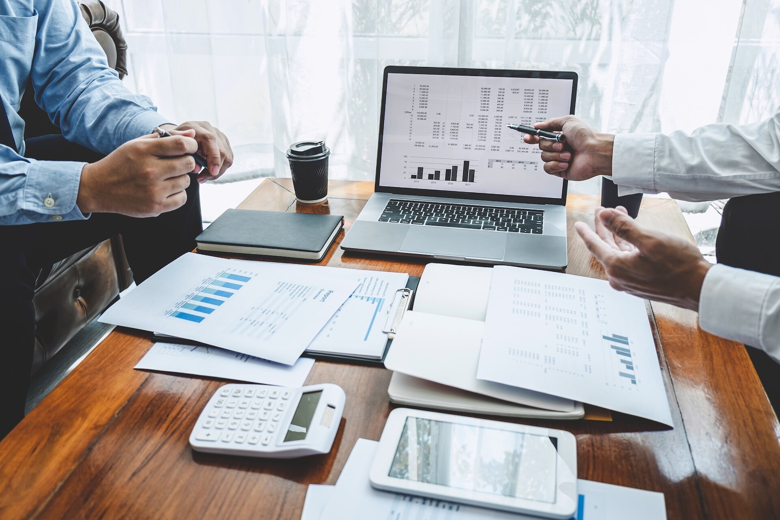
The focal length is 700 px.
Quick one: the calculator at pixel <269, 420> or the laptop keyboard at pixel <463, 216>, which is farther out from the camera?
The laptop keyboard is further away.

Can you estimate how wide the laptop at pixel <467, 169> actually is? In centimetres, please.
33.5 centimetres

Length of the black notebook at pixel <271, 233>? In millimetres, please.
Looks like 209 millimetres.

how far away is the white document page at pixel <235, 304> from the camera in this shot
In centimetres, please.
I'd estimate 87.0 centimetres.

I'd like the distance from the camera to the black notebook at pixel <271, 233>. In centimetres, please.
103.8 centimetres.

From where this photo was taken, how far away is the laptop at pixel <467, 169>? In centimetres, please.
About 115.8 centimetres from the camera.

